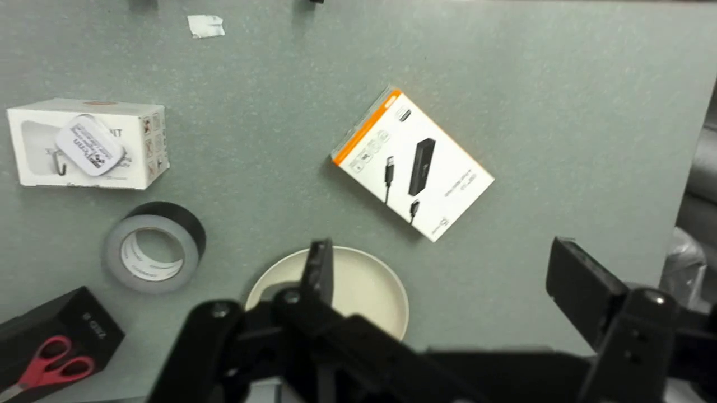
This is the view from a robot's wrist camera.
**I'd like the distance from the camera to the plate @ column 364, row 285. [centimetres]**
66.5 centimetres

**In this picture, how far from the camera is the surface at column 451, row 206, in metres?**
0.595 metres

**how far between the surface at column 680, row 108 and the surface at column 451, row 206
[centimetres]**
40.1 centimetres

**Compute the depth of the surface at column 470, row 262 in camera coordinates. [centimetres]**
68.8 centimetres

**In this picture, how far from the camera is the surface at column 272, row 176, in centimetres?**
59.0 centimetres

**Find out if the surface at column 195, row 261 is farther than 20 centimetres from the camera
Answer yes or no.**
Yes

